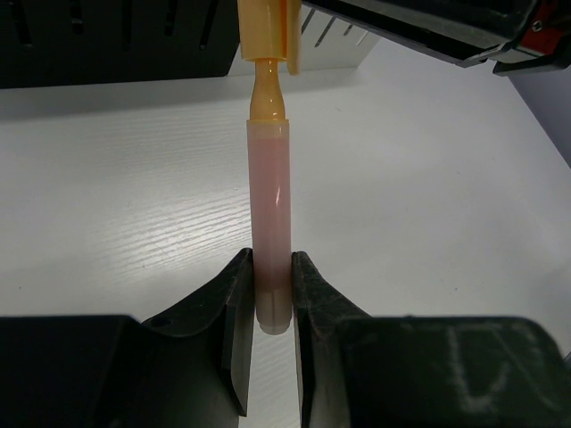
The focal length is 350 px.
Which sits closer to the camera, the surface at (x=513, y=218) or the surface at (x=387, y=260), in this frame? The surface at (x=387, y=260)
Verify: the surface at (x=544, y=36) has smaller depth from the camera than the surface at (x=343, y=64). Yes
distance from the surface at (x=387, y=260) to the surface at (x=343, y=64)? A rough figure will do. Around 24 cm
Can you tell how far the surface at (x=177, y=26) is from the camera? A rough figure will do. Around 26 cm
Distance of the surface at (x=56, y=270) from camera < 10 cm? No
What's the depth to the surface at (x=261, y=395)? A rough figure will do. Around 23 cm
